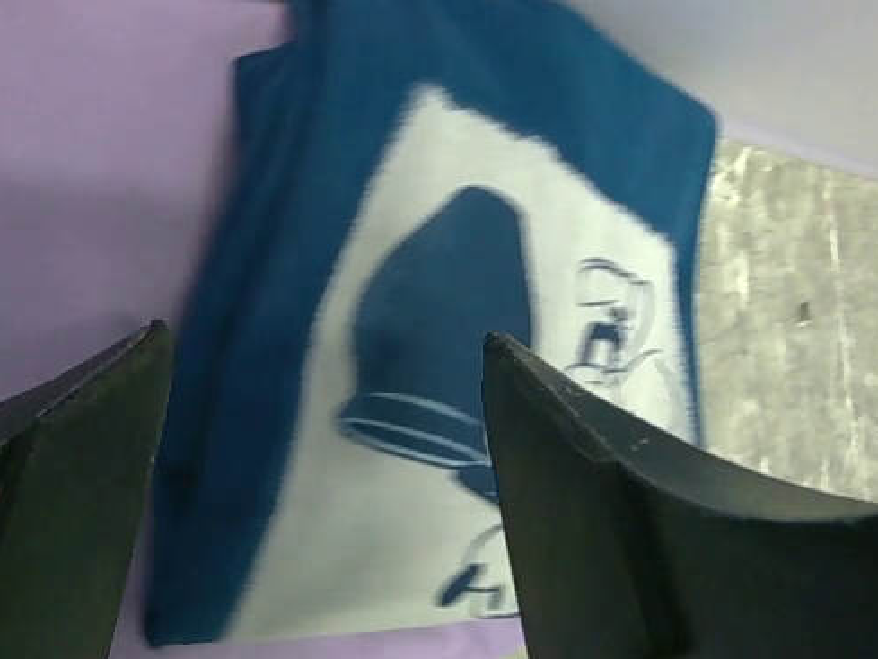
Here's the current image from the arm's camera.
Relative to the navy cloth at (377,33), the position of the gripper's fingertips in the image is lower.
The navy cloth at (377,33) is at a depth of 18.9 cm.
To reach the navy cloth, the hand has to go right.
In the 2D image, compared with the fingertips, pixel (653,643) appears lower.
